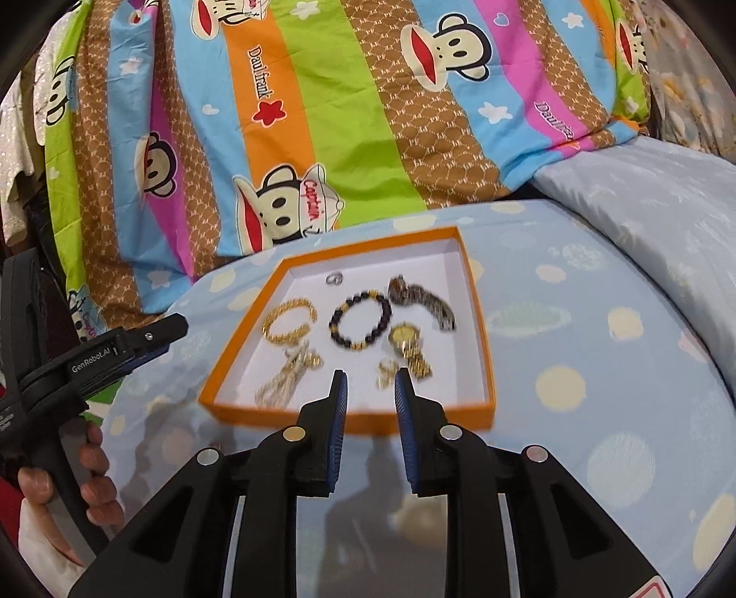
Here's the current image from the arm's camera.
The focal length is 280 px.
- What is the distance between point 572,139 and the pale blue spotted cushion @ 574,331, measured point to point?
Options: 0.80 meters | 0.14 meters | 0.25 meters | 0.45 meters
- 0.45 meters
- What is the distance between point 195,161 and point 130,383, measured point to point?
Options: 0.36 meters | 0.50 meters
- 0.50 meters
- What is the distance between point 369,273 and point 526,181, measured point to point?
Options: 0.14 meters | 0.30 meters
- 0.30 meters
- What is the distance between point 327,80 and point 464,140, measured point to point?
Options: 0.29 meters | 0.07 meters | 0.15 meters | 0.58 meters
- 0.29 meters
